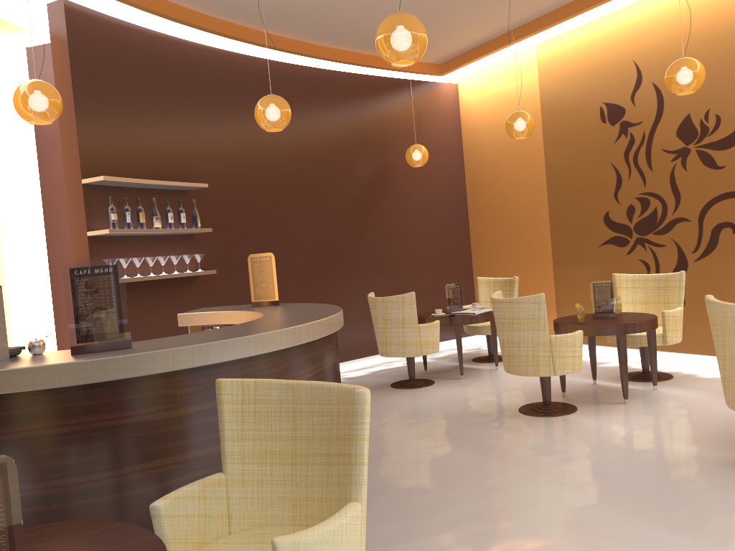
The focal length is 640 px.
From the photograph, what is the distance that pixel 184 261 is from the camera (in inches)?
246

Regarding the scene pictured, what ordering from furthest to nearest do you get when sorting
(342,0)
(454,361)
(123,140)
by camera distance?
(454,361), (342,0), (123,140)

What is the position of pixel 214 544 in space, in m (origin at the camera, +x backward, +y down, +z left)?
(-2.24, 0.95, 0.54)

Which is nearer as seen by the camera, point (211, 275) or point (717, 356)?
point (717, 356)

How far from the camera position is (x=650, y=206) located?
689cm

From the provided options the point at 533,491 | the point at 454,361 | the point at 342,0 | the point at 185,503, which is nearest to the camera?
the point at 185,503

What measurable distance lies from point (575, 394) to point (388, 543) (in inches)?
125

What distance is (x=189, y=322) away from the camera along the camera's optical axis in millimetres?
4952

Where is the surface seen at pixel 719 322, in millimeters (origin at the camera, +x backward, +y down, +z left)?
(-3640, 269, -2013)

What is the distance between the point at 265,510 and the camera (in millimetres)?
2372

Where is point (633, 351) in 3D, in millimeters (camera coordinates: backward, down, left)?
(-7366, 876, -3077)

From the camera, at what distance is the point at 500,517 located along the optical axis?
3338 mm

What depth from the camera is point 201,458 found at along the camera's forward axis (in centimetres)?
290

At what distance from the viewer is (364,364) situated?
329 inches

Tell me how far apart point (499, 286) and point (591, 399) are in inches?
107

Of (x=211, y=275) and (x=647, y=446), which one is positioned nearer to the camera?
(x=647, y=446)

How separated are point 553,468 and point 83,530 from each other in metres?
2.92

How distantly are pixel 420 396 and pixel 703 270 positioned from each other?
3149mm

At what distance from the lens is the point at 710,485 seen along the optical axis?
3.52 meters

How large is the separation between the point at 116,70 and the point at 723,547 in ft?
19.0

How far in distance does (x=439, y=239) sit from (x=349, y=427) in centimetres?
708

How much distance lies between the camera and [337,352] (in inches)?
158

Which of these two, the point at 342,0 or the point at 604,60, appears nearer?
the point at 342,0
